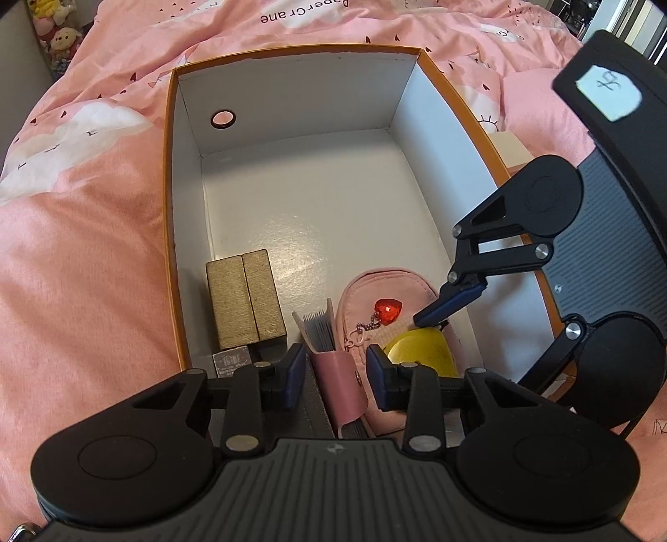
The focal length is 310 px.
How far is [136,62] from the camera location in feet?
1.090

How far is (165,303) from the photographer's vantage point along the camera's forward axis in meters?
0.155

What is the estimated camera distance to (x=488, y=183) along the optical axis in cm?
20.8

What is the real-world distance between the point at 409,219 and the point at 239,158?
17.9 cm

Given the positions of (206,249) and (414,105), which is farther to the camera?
(414,105)

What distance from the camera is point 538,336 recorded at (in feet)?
0.615

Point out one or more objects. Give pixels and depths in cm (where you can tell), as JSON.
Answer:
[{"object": "card holder", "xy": [336, 375]}, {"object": "bed", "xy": [84, 250], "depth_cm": 13.4}]

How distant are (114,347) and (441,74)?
11.92 inches

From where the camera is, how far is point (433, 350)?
0.206 metres

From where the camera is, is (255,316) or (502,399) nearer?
(502,399)

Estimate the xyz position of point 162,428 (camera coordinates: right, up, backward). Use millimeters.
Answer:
(-40, -35, -58)

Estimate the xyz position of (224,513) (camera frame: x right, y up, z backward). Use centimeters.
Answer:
(-1.8, -3.9, -3.8)

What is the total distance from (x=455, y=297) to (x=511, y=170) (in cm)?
24.6

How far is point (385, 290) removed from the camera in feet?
0.781

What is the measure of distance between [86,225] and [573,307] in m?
0.266

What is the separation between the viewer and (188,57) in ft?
1.075

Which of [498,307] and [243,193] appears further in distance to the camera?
[243,193]

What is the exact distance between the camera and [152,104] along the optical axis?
0.282m
